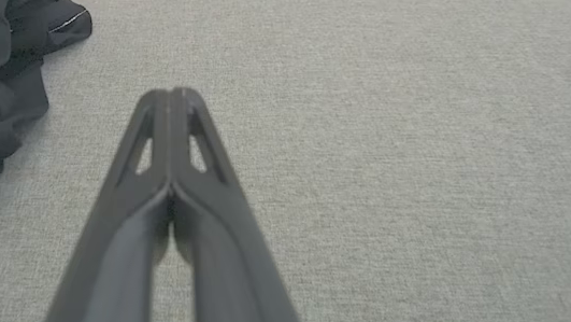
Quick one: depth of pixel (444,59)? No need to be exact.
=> 37 cm
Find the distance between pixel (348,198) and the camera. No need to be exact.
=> 28 cm
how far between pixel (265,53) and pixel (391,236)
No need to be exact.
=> 15 cm
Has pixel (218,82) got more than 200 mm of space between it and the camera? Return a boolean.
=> true
